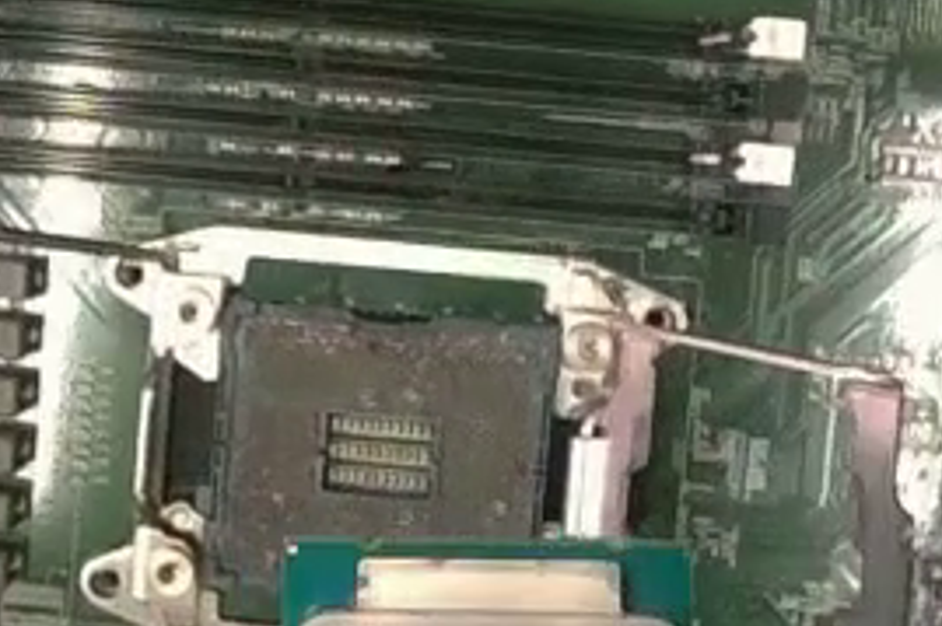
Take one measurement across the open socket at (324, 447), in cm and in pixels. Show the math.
Physical span: about 8.7 cm
Opposite edges: (140, 431), (632, 474)
Apparent span = sqrt((632 - 140)^2 + (474 - 431)^2) = 494 px
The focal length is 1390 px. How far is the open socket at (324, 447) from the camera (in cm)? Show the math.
Depth = focal length * physical span / apparent span = 1390 * 8.7 / 494 = 24.5 cm
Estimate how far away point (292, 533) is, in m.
0.248
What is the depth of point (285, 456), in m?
0.247
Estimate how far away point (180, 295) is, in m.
0.243
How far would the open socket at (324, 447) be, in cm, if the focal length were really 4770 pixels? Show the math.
Depth = focal length * physical span / apparent span = 4770 * 8.7 / 494 = 84.0 cm
